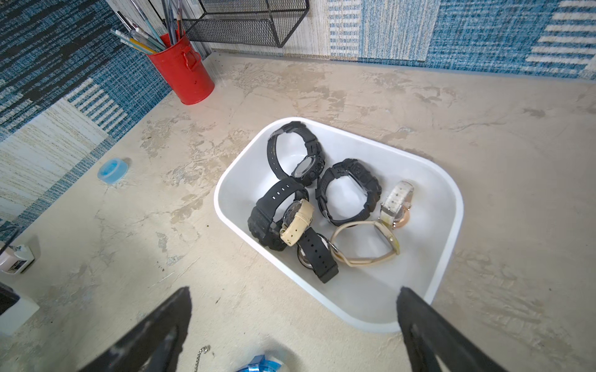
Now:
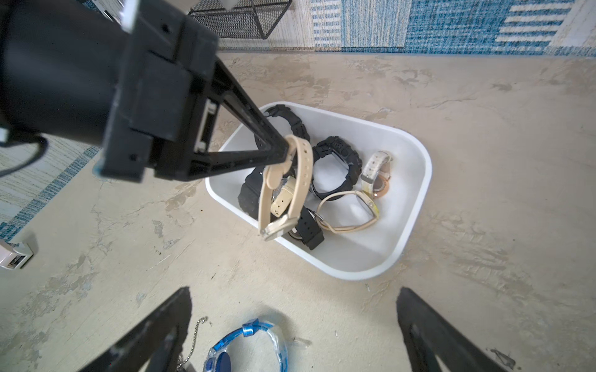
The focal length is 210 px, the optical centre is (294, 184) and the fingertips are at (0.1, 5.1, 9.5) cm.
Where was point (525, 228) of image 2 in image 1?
[562, 277]
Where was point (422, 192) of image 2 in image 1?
[453, 232]
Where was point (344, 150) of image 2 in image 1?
[363, 176]
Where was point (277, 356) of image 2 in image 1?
out of view
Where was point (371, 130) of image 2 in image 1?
[394, 156]
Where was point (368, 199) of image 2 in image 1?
[387, 231]
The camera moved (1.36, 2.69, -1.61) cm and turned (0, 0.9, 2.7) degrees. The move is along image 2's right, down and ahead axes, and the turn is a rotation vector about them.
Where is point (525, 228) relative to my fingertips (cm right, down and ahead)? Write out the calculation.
Match in image 1: (562, 277)
Lens distortion: small, but non-square pixels can throw off triangulation
Depth by eye ≈ 21.6 cm
Right of the camera ≈ 23.9 cm
Down from the camera ≈ 4.3 cm
Offset = (right, down, depth) - fingertips = (23.9, 4.3, 21.6) - (0.1, 5.1, 9.5) = (23.8, -0.8, 12.1) cm
Would the fingertips close on that exact spot? no
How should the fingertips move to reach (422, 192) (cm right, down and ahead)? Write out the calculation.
Match in image 1: (453, 232)
Lens distortion: small
Corrected for the turn = (453, 232) rotated by (0, -0.9, -2.7) degrees = (450, 224)
Parallax in y = 224 - 192 = 32 px
Pixels from centre = 224 - 184 = 40 px
Depth = (focal length * move down - pixels from centre * move ahead) / parallax = (210 * 2.69 - 40 * (-1.61)) / 32 = (564.9 - (-64.4)) / 32 = 629.3 / 32 = 19.7 cm
Right of the camera = (x - centre x) * depth / focal length = (422 - 294) * 19.7 / 210 = 12.0 cm
Down from the camera = (y - centre y) * depth / focal length = (192 - 184) * 19.7 / 210 = 0.8 cm
Offset = (right, down, depth) - fingertips = (12.0, 0.8, 19.7) - (0.1, 5.1, 9.5) = (11.9, -4.3, 10.2) cm
Would the fingertips close on that exact spot? no
